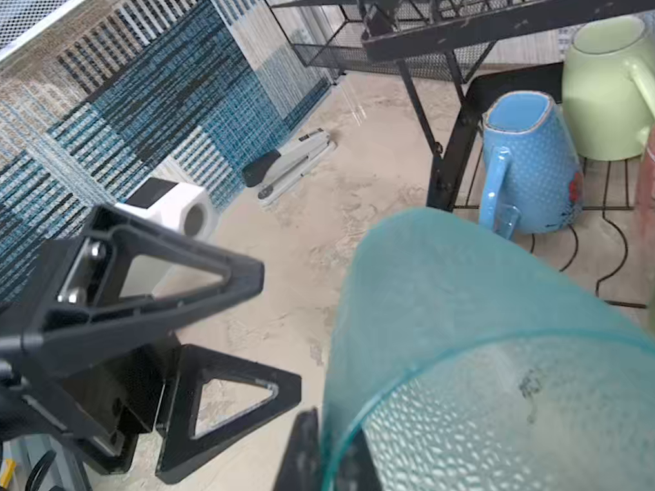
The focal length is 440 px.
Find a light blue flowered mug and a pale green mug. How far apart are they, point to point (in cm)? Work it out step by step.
Light blue flowered mug: at (534, 180), depth ≈ 36.8 cm
Pale green mug: at (616, 103), depth ≈ 37.6 cm
Difference across the image ≈ 9.8 cm
Depth difference = 37.6 − 36.8 = 0.8 cm
Total distance = √(difference across the image² + depth difference²) = √(9.8² + 0.8²) = 9.8 cm
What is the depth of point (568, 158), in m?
0.37
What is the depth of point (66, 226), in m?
0.66
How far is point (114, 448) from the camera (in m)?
0.20
